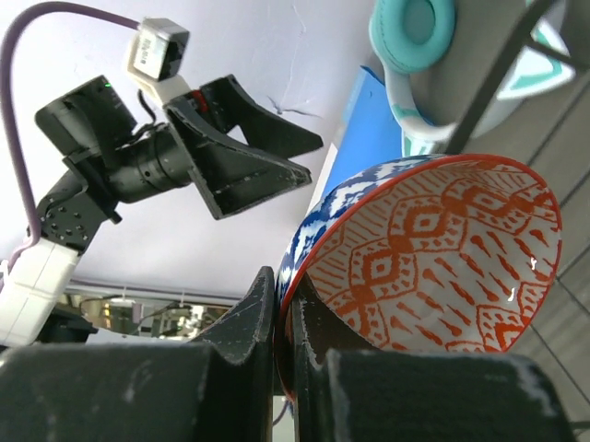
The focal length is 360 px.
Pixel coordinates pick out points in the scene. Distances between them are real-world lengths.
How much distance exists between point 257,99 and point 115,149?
29.4 cm

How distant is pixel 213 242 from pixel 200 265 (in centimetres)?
9.1

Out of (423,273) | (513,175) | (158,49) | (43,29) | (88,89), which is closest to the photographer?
(513,175)

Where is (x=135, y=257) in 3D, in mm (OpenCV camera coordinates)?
(-363, 76, 822)

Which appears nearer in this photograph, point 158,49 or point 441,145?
point 158,49

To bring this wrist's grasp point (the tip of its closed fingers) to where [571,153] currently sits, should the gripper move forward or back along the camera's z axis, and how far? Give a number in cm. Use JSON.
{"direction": "forward", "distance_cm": 7.0}

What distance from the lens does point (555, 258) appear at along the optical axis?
0.145 m

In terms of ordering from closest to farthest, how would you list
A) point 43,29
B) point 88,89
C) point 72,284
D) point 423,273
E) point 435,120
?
point 423,273 → point 88,89 → point 435,120 → point 43,29 → point 72,284

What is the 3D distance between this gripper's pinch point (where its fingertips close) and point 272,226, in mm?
641

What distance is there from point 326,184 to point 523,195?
48.9 centimetres

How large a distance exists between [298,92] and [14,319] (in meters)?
0.491

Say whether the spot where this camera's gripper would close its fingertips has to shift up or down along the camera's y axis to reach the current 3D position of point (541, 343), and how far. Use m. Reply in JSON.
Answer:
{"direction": "down", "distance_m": 0.054}

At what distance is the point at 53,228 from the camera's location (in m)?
0.360

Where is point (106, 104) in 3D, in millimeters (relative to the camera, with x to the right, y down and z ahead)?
(-169, -108, 322)

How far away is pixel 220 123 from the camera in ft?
1.139

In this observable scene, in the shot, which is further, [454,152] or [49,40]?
[49,40]

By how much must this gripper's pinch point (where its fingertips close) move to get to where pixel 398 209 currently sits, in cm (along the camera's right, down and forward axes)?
(4.8, -2.6, 0.4)

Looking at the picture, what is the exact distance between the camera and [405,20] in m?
0.335

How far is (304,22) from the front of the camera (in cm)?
49.8

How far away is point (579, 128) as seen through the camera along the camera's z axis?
0.216m

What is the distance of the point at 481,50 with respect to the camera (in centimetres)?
30.8

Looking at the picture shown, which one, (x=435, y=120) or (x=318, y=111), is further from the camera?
(x=318, y=111)

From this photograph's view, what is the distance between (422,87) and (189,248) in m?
0.603

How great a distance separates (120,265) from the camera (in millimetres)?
839

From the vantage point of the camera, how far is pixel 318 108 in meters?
0.596

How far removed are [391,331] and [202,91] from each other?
0.272 m

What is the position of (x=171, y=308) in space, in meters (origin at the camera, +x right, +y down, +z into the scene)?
(-0.312, 0.213, 0.914)
